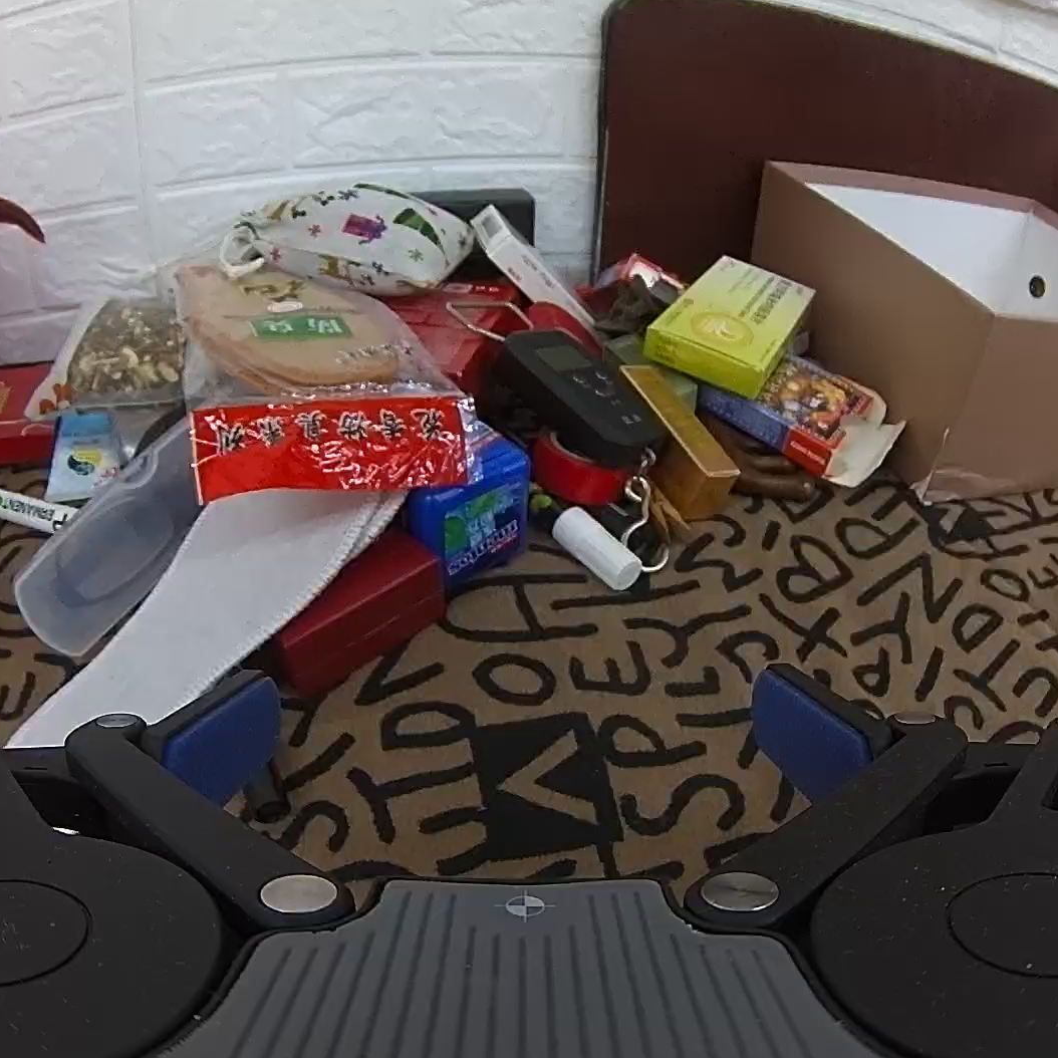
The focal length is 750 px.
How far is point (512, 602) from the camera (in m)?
0.314
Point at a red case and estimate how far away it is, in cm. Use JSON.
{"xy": [385, 595], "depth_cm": 27.6}
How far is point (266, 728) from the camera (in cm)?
12.6
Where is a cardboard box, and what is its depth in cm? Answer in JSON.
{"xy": [1032, 359], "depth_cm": 31.8}
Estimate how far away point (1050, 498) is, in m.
0.382
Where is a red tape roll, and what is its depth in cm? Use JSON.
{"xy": [564, 473], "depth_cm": 34.2}
